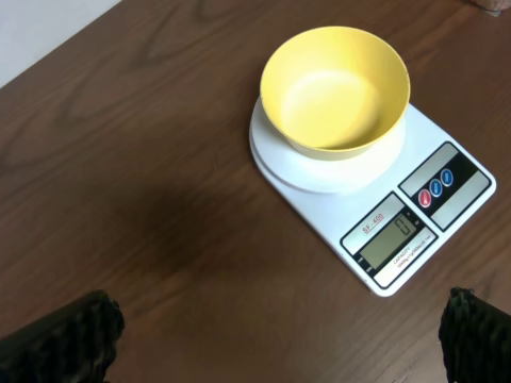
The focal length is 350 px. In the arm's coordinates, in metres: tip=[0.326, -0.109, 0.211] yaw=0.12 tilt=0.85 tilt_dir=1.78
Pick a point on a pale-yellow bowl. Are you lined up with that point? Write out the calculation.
Pale-yellow bowl: pixel (334, 85)
Where the gripper would land if it went straight down: (307, 325)
Error right in the image ≈ 0.031 m
Error up in the image ≈ 0.210 m
Image right, in the arm's axes = (cos(yaw), sin(yaw)) = (cos(0.12), sin(0.12)) = (0.993, 0.120)
Image up, in the arm's axes = (-sin(yaw), cos(yaw)) = (-0.120, 0.993)
Move = error right × image right + error up × image up = 0.031 × (0.993, 0.120) + 0.210 × (-0.120, 0.993) = (0.006, 0.212) m
Goal = tip + move = (0.326, -0.109) + (0.006, 0.212) = (0.332, 0.103) m
Distance to move = √(0.006² + 0.212²) = 0.212 m
Lined up (within 0.02 m)? 0.212 ≥ 0.02, so no
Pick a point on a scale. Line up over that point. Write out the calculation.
Scale: pixel (385, 201)
Where the gripper would land if it went straight down: (307, 325)
Error right in the image ≈ 0.072 m
Error up in the image ≈ 0.102 m
Image right, in the arm's axes = (cos(yaw), sin(yaw)) = (cos(0.12), sin(0.12)) = (0.993, 0.120)
Image up, in the arm's axes = (-sin(yaw), cos(yaw)) = (-0.120, 0.993)
Move = error right × image right + error up × image up = 0.072 × (0.993, 0.120) + 0.102 × (-0.120, 0.993) = (0.059, 0.110) m
Goal = tip + move = (0.326, -0.109) + (0.059, 0.110) = (0.385, 0.001) m
Distance to move = √(0.059² + 0.110²) = 0.125 m
Lined up before the move (within 0.02 m)? 0.125 ≥ 0.02, so no
